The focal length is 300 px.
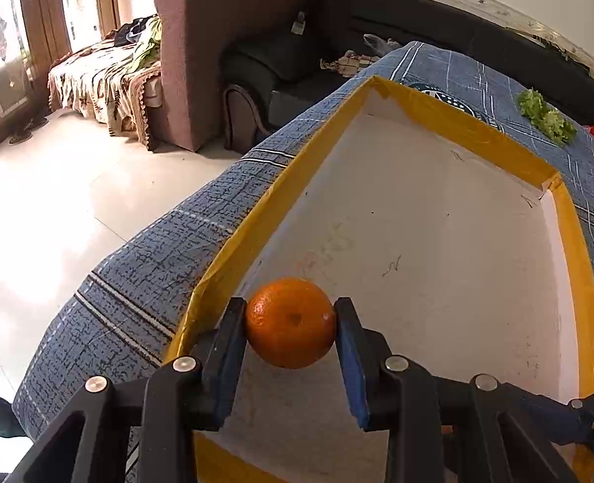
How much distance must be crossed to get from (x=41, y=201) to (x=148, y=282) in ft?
5.452

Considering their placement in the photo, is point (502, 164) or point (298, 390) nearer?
point (298, 390)

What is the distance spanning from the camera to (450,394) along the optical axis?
68 mm

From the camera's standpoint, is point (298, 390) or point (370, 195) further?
point (370, 195)

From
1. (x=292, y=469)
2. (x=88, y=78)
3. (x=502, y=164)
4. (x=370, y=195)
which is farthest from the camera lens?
(x=88, y=78)

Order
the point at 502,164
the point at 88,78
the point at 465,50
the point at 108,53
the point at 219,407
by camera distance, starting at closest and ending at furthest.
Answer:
the point at 219,407 → the point at 502,164 → the point at 465,50 → the point at 88,78 → the point at 108,53

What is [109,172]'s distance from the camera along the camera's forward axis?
132.3 centimetres

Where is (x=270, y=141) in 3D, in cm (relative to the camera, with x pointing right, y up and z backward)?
(-2.2, 8.3, -24.3)

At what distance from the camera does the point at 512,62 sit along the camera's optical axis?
969 mm

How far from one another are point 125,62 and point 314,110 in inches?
65.84

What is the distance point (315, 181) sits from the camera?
0.204 meters

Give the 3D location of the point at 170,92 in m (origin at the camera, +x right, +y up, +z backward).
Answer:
(-0.563, 0.655, -1.142)

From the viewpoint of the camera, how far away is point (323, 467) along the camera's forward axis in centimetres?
10.5

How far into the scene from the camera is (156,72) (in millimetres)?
1144

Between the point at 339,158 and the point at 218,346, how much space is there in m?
0.175

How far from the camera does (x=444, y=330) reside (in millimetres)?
152

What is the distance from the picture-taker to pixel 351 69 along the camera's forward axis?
1.201 meters

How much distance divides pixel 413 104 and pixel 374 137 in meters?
0.063

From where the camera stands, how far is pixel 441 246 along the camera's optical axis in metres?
0.189

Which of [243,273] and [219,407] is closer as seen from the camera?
[219,407]

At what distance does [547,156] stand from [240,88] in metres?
1.175

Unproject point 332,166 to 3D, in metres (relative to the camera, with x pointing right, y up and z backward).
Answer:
(0.026, 0.055, -0.216)

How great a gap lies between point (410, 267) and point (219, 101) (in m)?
1.364
